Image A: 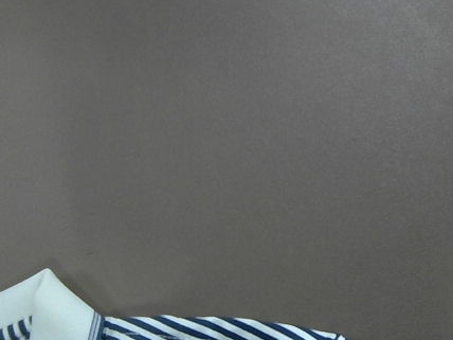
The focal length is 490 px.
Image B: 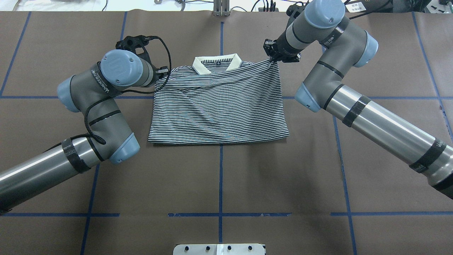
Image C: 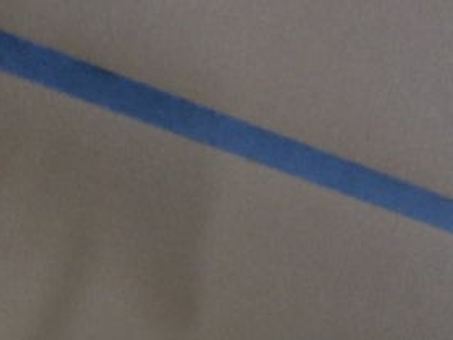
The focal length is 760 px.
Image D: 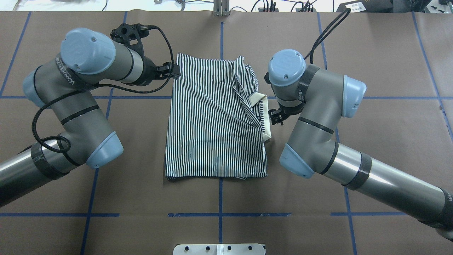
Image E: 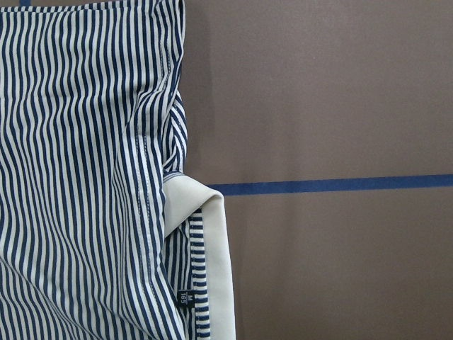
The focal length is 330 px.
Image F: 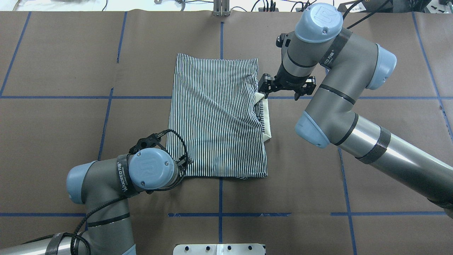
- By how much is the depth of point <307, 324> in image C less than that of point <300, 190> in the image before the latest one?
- 35 millimetres
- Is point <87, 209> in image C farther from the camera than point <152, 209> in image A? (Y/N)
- N
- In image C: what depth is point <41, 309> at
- 194 millimetres
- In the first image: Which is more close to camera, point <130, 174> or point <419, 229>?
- point <419, 229>
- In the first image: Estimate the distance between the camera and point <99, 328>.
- 251 millimetres
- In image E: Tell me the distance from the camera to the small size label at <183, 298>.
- 259 millimetres
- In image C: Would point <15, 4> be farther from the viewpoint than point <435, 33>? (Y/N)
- N
